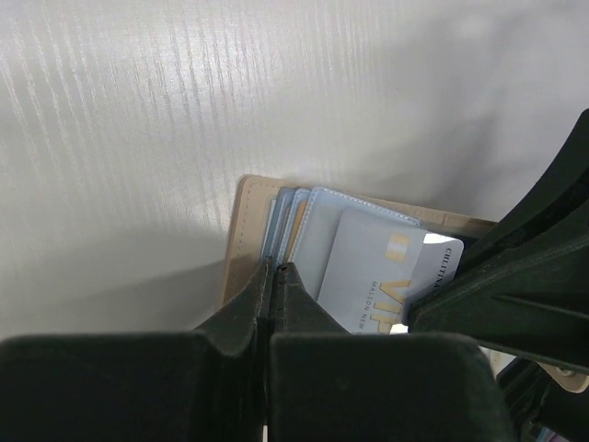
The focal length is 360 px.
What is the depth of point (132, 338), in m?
0.03
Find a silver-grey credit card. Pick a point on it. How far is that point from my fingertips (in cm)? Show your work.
Where the fingertips would meet: pixel (281, 270), depth ≈ 14.9 cm
Silver-grey credit card: pixel (385, 262), depth ≈ 14.9 cm
Ahead = object depth - fingertip depth = 14.9 - 14.9 = 0.0 cm
Right of the fingertips ≈ 4.3 cm
Down from the fingertips ≈ -0.3 cm
Distance = √(ahead² + right² + down²) = √(0.0² + 4.3² + (-0.3)²) = 4.3 cm
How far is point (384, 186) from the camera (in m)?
0.19
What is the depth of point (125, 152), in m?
0.12
